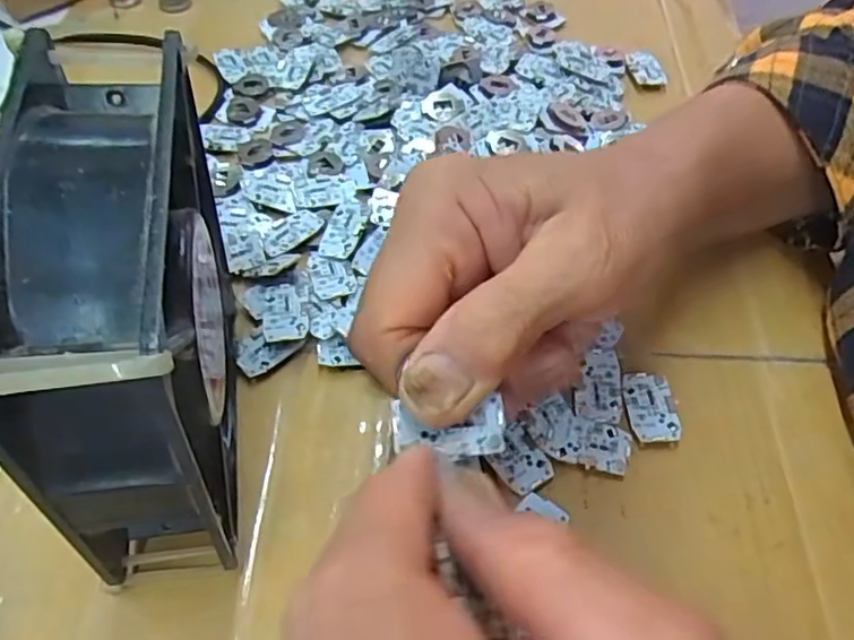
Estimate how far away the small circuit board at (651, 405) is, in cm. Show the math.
Opposite edges: (640, 372), (661, 445)
Physical span ≈ 2.9 cm
Span in pixels = sqrt((661 - 640)^2 + (445 - 372)^2) = 76 px
Focal length ≈ 670 px
Depth = focal length * physical span / span in pixels = 670 * 2.9 / 76 = 25.6 cm
